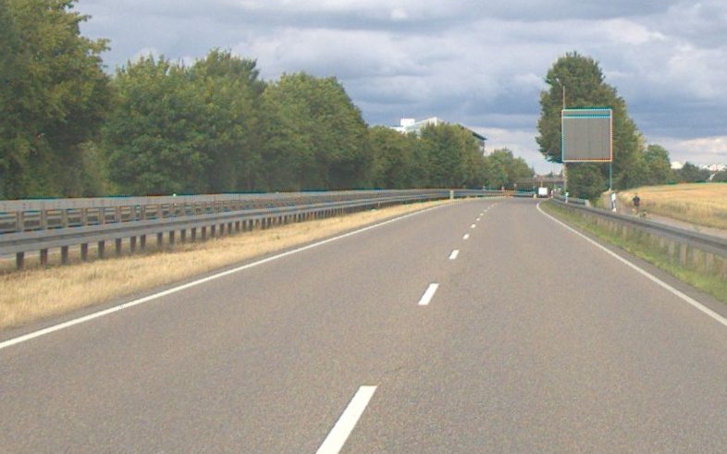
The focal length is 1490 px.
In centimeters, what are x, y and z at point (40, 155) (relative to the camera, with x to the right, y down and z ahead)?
(-1411, -300, 6766)

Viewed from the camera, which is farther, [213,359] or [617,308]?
[617,308]

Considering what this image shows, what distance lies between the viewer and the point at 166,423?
979 cm

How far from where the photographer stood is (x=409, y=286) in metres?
23.1

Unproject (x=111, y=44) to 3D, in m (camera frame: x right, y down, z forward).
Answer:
(-10.70, -7.44, 65.33)

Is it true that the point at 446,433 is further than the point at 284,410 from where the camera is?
No

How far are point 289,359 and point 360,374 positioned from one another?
129cm

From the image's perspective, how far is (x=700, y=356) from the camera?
529 inches

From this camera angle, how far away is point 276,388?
37.6 ft

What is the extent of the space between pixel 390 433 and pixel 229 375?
3180 millimetres

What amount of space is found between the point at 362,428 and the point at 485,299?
1095 centimetres

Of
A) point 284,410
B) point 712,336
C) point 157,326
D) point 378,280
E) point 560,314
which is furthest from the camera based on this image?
point 378,280

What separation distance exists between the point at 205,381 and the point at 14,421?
2.21 meters

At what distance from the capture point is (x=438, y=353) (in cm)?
1389

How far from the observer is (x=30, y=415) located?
33.2 feet

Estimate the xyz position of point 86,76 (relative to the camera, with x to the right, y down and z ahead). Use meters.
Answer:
(-11.78, -6.18, 65.56)

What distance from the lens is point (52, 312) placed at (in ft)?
57.9

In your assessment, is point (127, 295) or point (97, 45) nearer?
point (127, 295)

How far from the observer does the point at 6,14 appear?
59.8m

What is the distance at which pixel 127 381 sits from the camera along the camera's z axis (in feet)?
38.9

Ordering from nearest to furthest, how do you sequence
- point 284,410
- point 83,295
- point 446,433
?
1. point 446,433
2. point 284,410
3. point 83,295

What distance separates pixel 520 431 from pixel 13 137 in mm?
57198

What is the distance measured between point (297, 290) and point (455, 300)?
2875 millimetres
